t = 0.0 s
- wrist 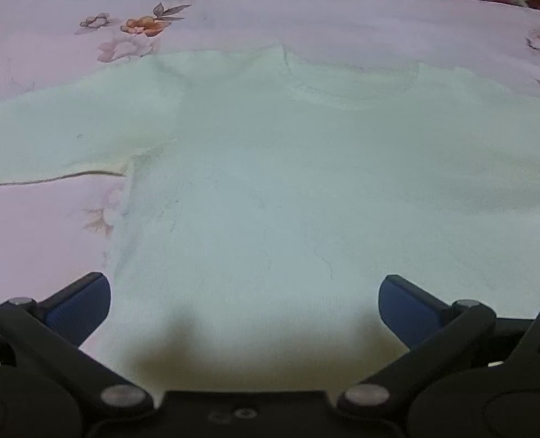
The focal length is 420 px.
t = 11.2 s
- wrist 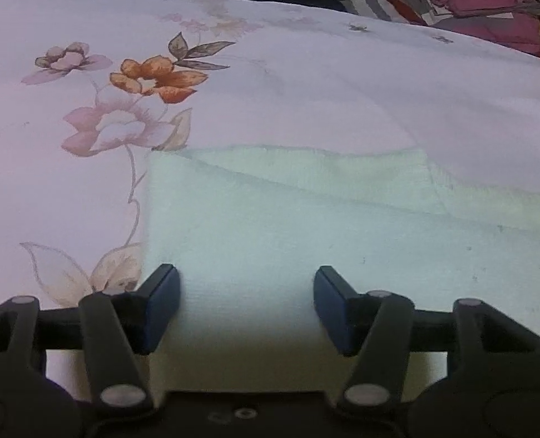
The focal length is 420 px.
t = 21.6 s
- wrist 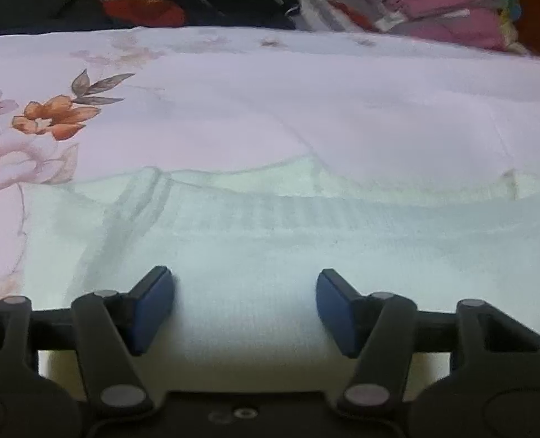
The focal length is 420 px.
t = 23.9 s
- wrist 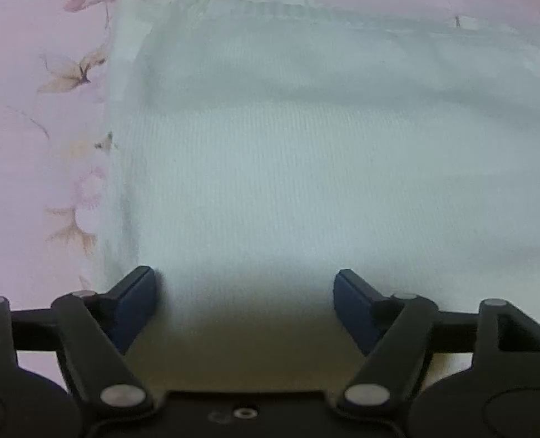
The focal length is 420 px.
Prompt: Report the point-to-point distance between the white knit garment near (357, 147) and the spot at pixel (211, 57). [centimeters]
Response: 10.9

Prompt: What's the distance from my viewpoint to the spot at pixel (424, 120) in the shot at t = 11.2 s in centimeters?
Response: 25.2

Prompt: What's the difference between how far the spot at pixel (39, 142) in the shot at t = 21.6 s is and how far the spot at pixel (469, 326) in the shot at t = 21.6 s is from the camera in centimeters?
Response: 12.6

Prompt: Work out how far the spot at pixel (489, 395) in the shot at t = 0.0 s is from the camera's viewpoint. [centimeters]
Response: 5.8

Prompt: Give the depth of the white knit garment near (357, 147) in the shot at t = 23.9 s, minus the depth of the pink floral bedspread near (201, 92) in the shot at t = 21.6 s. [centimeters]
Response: -6.1

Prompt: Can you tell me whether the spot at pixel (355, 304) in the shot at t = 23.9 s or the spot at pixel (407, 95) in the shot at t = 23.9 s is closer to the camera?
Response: spot at pixel (355, 304) in the shot at t = 23.9 s

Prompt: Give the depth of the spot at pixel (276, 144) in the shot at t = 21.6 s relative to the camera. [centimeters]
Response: 24.2

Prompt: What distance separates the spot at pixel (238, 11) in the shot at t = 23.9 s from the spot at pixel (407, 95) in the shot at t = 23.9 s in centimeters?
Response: 13.7

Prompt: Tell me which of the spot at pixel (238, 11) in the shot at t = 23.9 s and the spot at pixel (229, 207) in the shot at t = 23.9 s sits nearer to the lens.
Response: spot at pixel (229, 207) in the shot at t = 23.9 s

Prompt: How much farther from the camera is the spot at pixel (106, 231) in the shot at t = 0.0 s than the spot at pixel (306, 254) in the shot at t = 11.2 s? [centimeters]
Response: 9.3

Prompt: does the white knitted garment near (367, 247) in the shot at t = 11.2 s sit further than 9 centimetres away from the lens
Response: Yes

